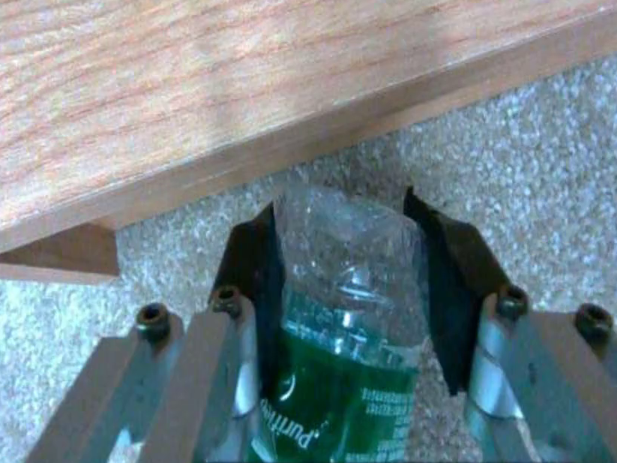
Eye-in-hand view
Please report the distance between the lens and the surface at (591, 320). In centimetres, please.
7.9

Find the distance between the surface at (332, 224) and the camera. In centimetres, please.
11.8

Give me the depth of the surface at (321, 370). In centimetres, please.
10.3

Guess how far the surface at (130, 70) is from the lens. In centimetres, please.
9.2

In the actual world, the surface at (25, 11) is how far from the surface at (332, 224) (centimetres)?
9.6

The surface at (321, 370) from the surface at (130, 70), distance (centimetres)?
7.8

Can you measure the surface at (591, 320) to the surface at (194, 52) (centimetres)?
10.3

